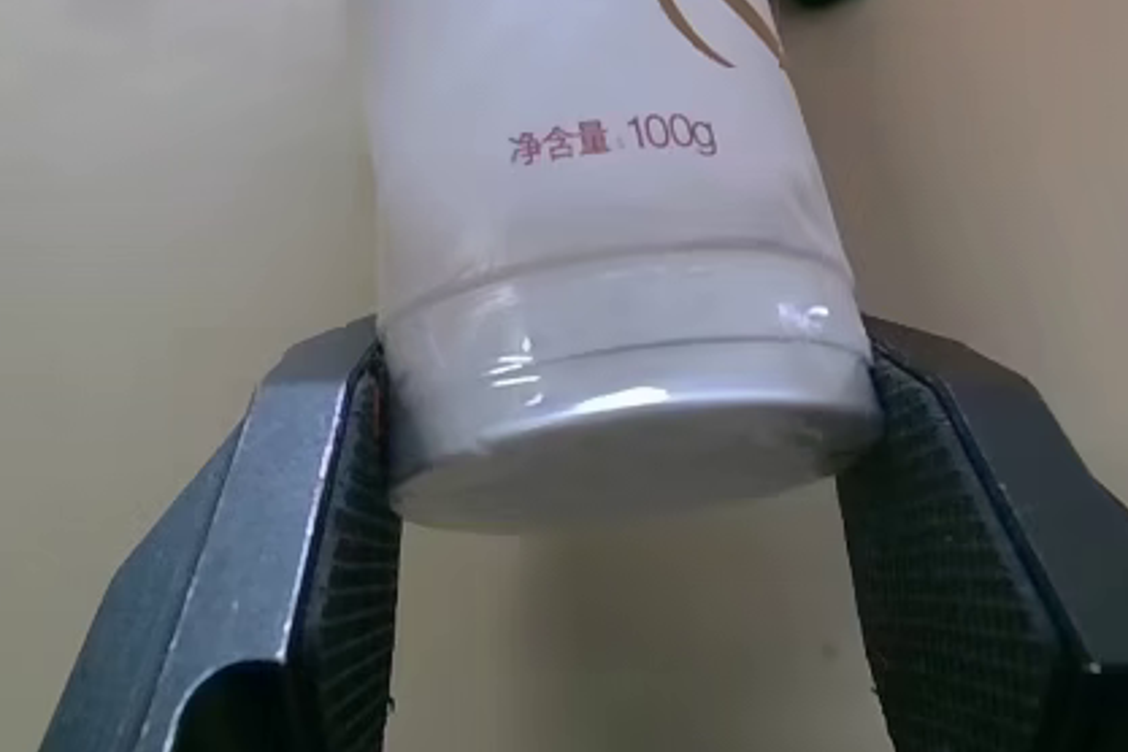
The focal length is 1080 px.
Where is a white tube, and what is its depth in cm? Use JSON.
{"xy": [623, 325], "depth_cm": 7.5}
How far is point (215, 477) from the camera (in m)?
0.07
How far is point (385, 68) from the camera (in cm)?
9.4
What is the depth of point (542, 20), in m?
0.09
